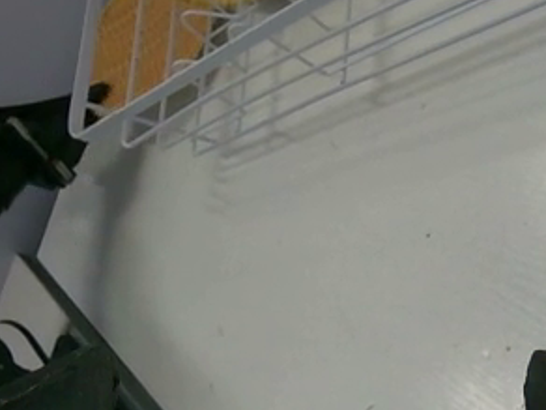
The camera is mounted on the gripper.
Q1. Need depth of the spot at [322, 173] from the camera.
Options: 49.0 centimetres | 29.1 centimetres
A1. 49.0 centimetres

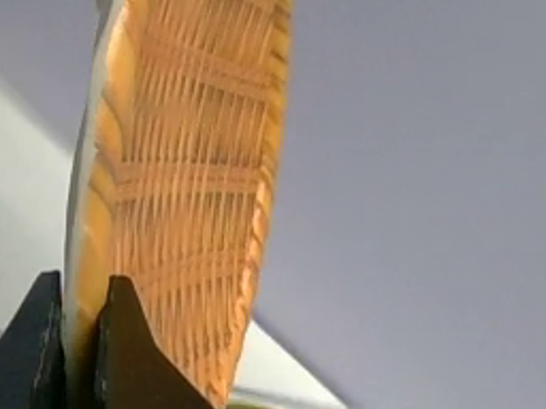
Q2. Need depth of the spot at [527, 18] from the camera.
Options: 54.2 centimetres | 87.0 centimetres
A2. 54.2 centimetres

